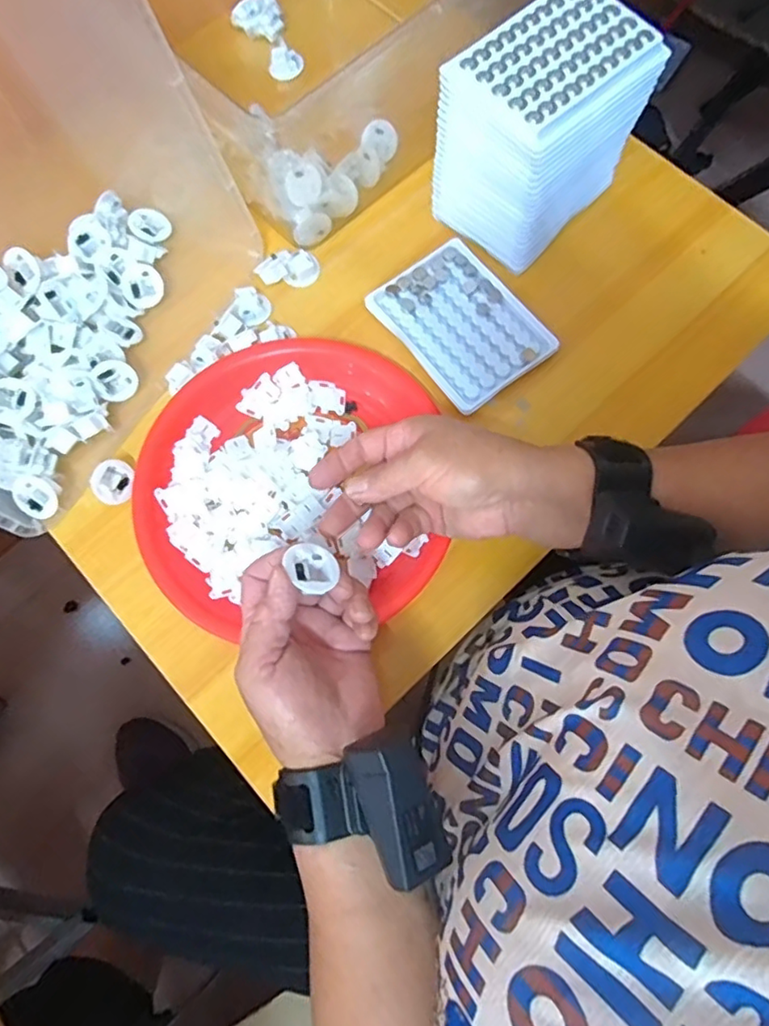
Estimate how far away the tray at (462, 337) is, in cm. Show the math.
Edges: (411, 265), (514, 380)
Actual span ≈ 12.3 cm
Span in the image = √((514 − 411)² + (380 − 265)²) = 154 px
Focal length ≈ 590 px
Distance = focal length × actual span ÷ span in the image = 590 × 12.3 ÷ 154 = 47.1 cm
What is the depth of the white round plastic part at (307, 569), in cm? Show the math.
Edges: (283, 567), (340, 567)
Actual span ≈ 3.3 cm
Span in the image = 340 − 283 = 57 px
Distance = focal length × actual span ÷ span in the image = 590 × 3.3 ÷ 57 = 34.2 cm
